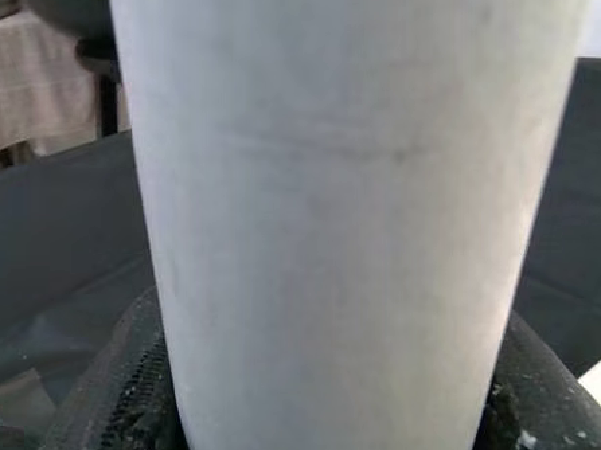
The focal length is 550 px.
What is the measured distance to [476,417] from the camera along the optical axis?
63 millimetres

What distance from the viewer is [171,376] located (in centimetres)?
6.4

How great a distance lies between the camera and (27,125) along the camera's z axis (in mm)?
855

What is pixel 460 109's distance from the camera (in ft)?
0.16

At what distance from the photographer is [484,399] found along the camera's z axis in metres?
0.06

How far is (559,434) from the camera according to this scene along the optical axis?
6.0 cm

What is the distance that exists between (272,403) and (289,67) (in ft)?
0.10

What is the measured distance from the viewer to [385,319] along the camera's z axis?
5.2cm

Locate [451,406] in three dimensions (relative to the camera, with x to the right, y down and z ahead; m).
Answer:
(0.015, 0.019, 0.057)

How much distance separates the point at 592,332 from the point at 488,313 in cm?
25.3

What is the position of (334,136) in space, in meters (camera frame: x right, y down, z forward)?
(0.003, -0.008, 0.048)

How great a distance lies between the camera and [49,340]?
22.8 cm

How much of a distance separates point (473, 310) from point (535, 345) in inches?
0.85

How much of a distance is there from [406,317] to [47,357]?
20.9cm

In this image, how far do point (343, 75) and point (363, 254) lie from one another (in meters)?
0.02

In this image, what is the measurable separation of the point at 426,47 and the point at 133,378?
0.05 m

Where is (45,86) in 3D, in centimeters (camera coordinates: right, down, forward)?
(-41.8, -22.7, 85.5)

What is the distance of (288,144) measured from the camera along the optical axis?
4.8 cm
